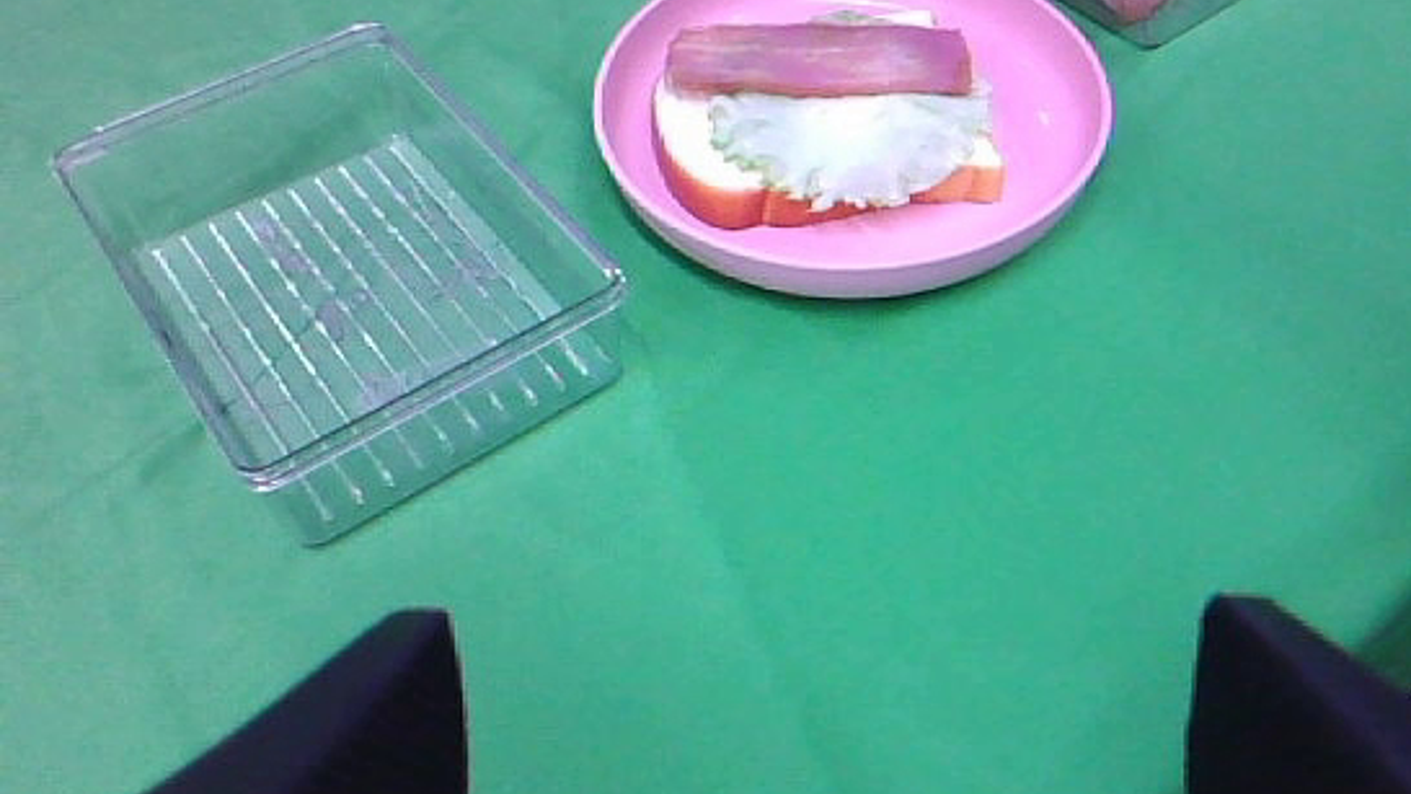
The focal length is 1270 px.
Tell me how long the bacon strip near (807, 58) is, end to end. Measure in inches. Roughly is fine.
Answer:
5
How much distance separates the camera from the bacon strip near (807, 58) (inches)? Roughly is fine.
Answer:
21
